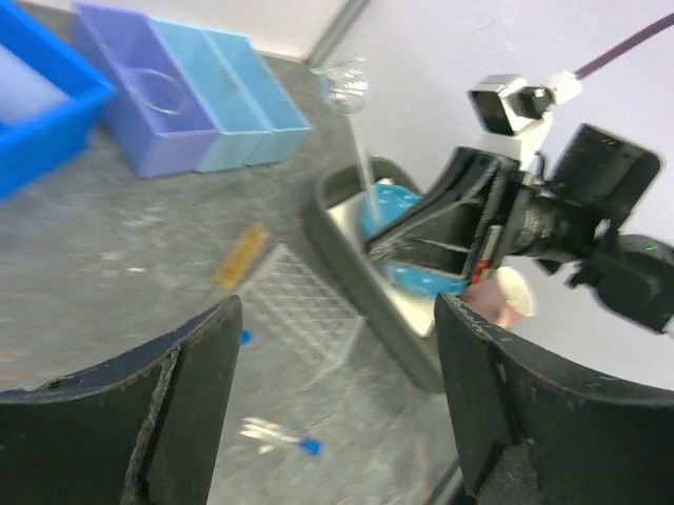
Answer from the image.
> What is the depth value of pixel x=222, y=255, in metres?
0.451 metres from the camera.
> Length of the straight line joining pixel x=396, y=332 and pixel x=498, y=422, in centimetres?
They're about 42.5 centimetres apart.
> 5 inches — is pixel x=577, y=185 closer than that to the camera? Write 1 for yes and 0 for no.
0
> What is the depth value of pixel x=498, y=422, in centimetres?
Pixel x=498, y=422 sits about 9.0 centimetres away.
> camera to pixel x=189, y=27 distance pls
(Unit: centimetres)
Depth: 50.0 centimetres.
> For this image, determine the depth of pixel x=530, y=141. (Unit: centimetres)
Approximately 31.2 centimetres.
